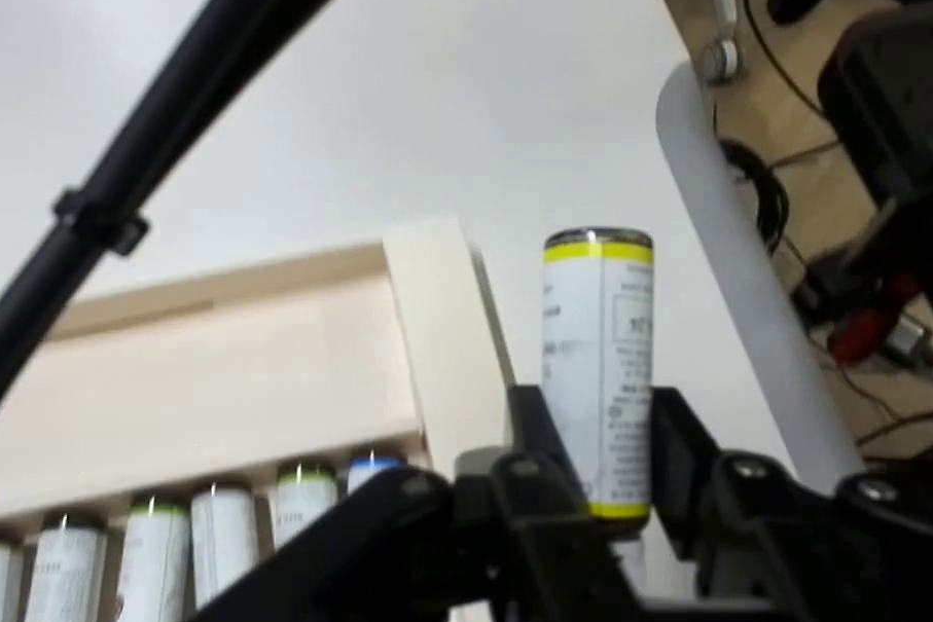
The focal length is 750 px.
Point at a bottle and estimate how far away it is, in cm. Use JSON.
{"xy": [598, 373], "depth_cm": 15.6}
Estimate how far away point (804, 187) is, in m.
1.16
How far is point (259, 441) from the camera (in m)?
0.32
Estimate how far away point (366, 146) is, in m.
0.38
